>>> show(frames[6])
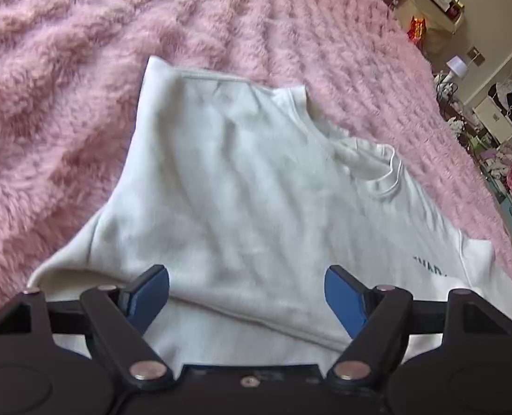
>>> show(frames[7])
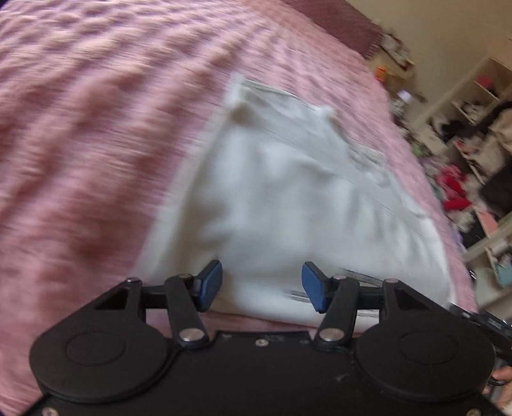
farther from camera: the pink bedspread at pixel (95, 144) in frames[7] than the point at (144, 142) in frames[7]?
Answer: nope
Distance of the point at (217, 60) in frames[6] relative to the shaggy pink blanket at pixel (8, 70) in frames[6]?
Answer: Close to 9.9 in.
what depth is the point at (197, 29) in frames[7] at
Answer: It's about 14.2 in away.
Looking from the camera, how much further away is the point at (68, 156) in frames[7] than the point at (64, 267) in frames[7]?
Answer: The point at (68, 156) in frames[7] sits 1.2 in further back.
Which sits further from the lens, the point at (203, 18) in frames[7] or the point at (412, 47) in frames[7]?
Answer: The point at (412, 47) in frames[7] is the farther one.
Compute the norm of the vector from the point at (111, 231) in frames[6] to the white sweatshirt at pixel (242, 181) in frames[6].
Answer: Just about 4.9 in.
